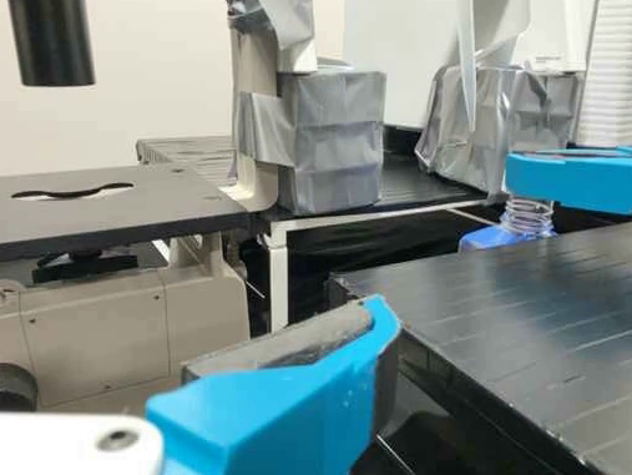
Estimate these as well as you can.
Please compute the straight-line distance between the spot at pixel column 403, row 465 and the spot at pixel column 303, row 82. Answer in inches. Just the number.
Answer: 10.5
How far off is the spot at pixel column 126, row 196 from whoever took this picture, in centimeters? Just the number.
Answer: 39.2
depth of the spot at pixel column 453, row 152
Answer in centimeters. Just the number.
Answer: 54.8
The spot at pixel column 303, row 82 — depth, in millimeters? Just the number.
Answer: 403
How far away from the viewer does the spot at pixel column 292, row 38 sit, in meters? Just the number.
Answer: 0.364
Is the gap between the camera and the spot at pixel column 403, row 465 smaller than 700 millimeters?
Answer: yes
